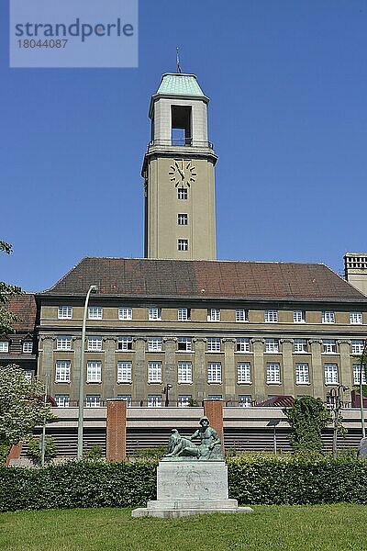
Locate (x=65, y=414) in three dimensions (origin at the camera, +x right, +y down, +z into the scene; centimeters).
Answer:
(-782, 922, 5056)

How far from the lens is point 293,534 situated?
20406 mm

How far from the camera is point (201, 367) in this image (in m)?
70.1

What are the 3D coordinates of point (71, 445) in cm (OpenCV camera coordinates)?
(-731, 1107, 4956)

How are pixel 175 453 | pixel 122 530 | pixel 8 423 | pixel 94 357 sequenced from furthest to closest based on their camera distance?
1. pixel 94 357
2. pixel 8 423
3. pixel 175 453
4. pixel 122 530

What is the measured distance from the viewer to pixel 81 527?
22391 mm

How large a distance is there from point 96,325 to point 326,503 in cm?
4487

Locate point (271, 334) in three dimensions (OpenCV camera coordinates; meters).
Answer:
(8.22, 5.55, 71.50)

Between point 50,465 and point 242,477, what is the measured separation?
23.3 ft

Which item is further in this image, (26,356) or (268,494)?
(26,356)

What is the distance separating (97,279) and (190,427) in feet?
81.0

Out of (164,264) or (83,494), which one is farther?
(164,264)

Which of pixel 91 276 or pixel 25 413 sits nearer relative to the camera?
pixel 25 413

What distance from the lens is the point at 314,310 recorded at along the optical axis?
72812 mm

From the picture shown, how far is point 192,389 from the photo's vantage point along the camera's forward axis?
69.2m

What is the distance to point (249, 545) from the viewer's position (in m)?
19.0

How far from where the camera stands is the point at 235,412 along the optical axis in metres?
52.0

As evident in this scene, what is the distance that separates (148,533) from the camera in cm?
2111

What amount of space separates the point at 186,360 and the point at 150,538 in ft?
164

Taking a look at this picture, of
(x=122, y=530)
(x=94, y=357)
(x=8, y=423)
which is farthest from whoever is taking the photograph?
(x=94, y=357)

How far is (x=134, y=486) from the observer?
2684 centimetres

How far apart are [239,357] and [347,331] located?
10.8m

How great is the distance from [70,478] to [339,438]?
1157 inches
